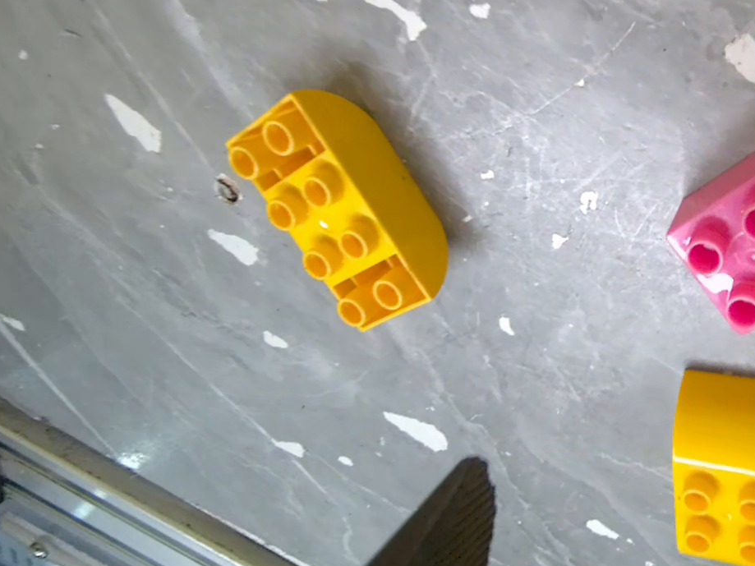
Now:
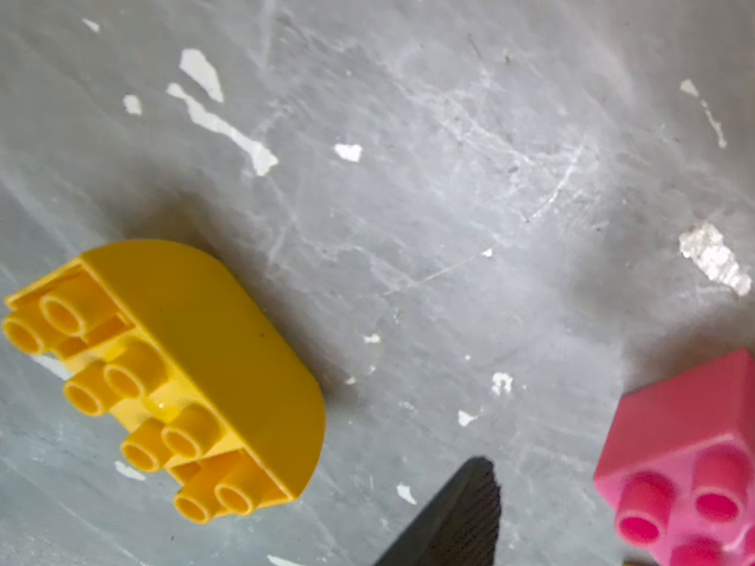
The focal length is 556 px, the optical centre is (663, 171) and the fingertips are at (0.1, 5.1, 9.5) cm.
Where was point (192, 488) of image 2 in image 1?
[351, 297]
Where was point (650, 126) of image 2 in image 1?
out of view
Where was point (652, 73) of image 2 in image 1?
out of view
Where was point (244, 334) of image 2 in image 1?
[392, 173]
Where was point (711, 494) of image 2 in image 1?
out of view
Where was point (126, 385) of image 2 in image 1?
[317, 195]
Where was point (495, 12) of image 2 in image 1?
out of view
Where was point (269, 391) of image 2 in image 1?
[410, 218]
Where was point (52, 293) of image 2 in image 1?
[272, 120]
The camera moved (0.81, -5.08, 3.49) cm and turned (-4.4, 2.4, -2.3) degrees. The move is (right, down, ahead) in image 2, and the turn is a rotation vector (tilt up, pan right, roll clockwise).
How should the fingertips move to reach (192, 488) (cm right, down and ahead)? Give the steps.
Same point in image 1: (351, 297)
Lens distortion: small
Corrected for the turn = (351, 297) rotated by (4.4, -2.4, 2.3) degrees = (320, 242)
Parallax in y = 242 - 488 = -246 px
Pixels from centre = 242 - 171 = 71 px
Depth = (focal length · move down - pixels from centre · move ahead) / parallax = (556 · (-5.08) - 71 · 3.49) / (-246) = (-2824.48 - 247.79) / (-246) = -3072.27 / (-246) = 12.5 cm
Right of the camera ≈ -10.7 cm
Down from the camera ≈ 6.7 cm
Offset = (right, down, depth) - fingertips = (-10.7, 6.7, 12.5) - (0.1, 5.1, 9.5) = (-10.8, 1.6, 3.0) cm
Between the fingers? no
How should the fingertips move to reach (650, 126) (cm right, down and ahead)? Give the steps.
Same point in image 1: out of view, so can't triangulate
Depth ≈ 9.6 cm
Right of the camera = (x - centre x) · depth / focal length = (650 - 663) · 9.6 / 556 = -0.2 cm
Down from the camera = (y - centre y) · depth / focal length = (126 - 171) · 9.6 / 556 = -0.8 cm
Offset = (right, down, depth) - fingertips = (-0.2, -0.8, 9.6) - (0.1, 5.1, 9.5) = (-0.3, -5.9, 0.1) cm
Between the fingers? no
